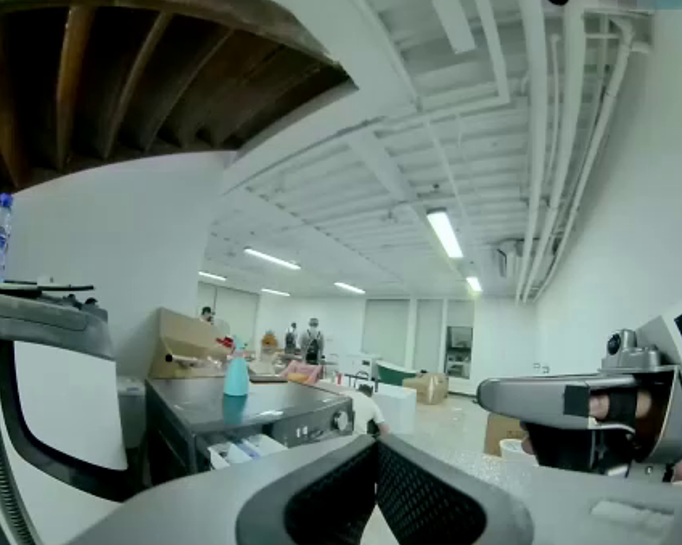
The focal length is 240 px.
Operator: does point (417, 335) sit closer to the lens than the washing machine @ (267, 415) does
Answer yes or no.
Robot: no
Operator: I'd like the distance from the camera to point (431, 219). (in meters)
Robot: It's about 2.275 m away.
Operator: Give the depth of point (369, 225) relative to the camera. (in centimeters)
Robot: Maybe 350.3 cm.
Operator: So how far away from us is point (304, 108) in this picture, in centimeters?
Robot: 154.2 cm, roughly.
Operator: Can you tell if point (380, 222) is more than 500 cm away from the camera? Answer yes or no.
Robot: no
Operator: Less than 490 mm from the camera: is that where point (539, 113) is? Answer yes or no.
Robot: no
